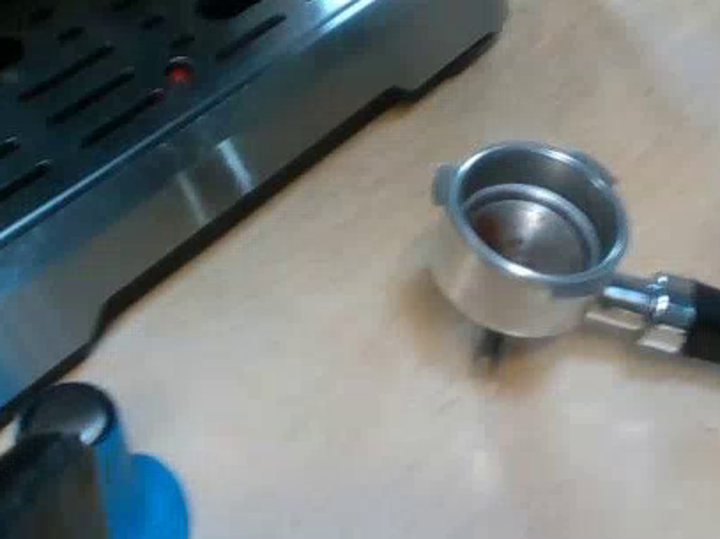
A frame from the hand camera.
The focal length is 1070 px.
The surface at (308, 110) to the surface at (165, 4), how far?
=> around 0.068 m
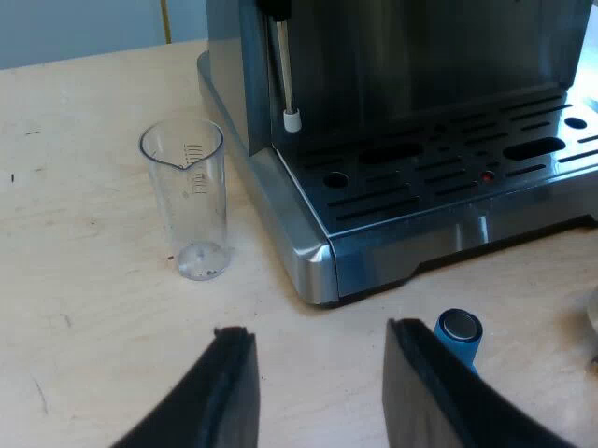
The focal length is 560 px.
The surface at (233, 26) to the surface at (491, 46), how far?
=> around 0.215 m
